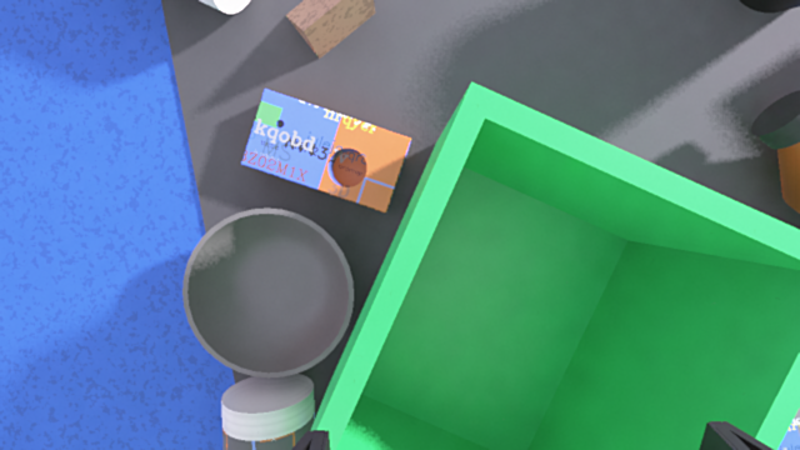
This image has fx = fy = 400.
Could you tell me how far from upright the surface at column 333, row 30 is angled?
roughly 0 deg
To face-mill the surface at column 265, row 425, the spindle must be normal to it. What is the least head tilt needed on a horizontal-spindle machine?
roughly 76 deg
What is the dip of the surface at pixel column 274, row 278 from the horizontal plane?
roughly 0 deg
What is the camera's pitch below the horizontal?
roughly 87 deg
